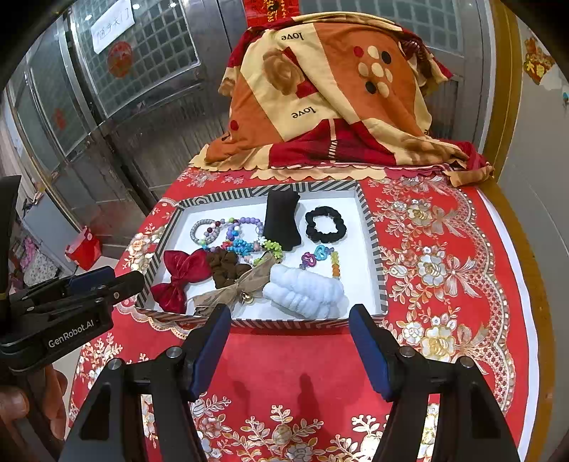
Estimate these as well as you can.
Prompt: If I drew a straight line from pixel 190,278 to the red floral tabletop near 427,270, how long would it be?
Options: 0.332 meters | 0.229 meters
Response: 0.332 meters

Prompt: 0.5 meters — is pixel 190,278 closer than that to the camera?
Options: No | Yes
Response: Yes

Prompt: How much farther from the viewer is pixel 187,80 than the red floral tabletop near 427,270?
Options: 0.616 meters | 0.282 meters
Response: 0.282 meters

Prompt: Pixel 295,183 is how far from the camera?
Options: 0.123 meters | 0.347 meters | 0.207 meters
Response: 0.347 meters

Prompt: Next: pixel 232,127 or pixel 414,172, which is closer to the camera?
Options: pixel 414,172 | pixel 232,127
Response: pixel 414,172

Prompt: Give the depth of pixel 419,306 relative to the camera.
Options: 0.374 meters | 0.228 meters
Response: 0.228 meters

